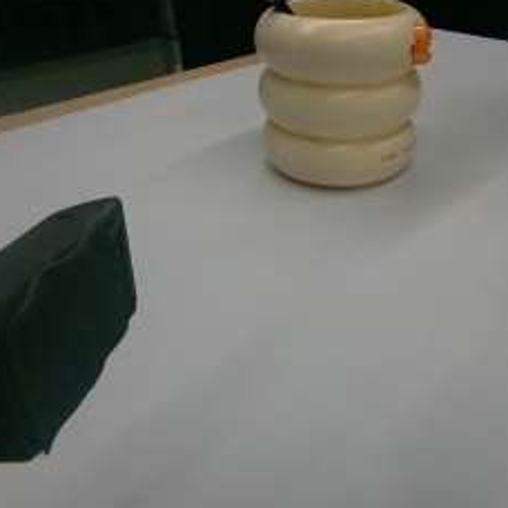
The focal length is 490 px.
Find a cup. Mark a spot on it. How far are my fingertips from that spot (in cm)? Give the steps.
Where the fingertips would meet: pixel (362, 249), depth ≈ 11.2 cm
Cup: pixel (344, 50), depth ≈ 25.7 cm
Forward = object depth - fingertip depth = 25.7 - 11.2 = 14.5 cm
Right of the fingertips ≈ 0.4 cm
Down from the fingertips ≈ -10.4 cm
Distance = √(forward² + right² + down²) = √(14.5² + 0.4² + (-10.4)²) = 17.8 cm
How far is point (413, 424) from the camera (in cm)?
17.0
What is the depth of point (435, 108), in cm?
43.7
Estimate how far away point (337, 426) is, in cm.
17.0
